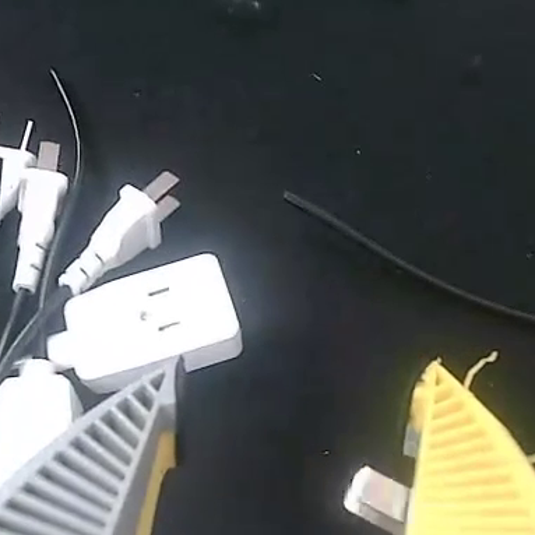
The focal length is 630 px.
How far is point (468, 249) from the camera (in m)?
0.230
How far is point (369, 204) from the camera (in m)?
0.237
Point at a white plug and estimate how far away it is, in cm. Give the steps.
Location: (157, 314)
Edges: (49, 356), (231, 302)
Span in pixels = √((231 - 49)² + (356 - 302)²) = 190 px
Real span ≈ 5.5 cm
Distance = focal length × real span / span in pixels = 630 × 5.5 / 190 = 18.2 cm
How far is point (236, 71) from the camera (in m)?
0.267
